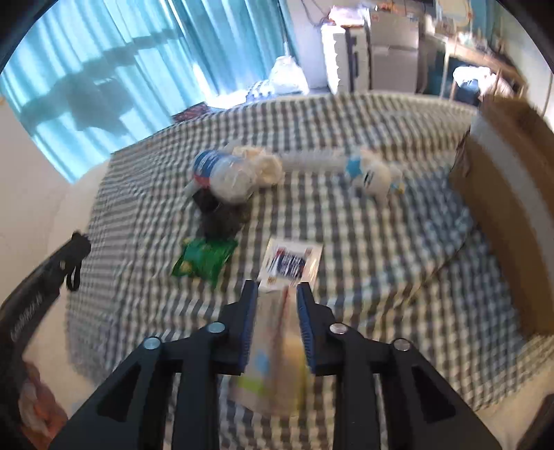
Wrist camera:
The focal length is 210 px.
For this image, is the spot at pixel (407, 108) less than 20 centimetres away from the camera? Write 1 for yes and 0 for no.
0
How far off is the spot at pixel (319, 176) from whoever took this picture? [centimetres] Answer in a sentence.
The camera sees the spot at pixel (319, 176) at a depth of 28.9 centimetres.
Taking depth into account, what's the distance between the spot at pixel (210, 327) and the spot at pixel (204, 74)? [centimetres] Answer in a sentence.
The actual distance between the spot at pixel (210, 327) and the spot at pixel (204, 74) is close to 223.4 centimetres.
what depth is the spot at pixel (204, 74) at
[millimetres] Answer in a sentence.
The range from the camera to the spot at pixel (204, 74) is 1546 millimetres.
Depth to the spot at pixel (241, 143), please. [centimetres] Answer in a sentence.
Relative to the camera, the spot at pixel (241, 143) sits at a depth of 34.9 centimetres.
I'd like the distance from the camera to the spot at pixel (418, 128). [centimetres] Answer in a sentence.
The range from the camera to the spot at pixel (418, 128) is 26.3 centimetres.
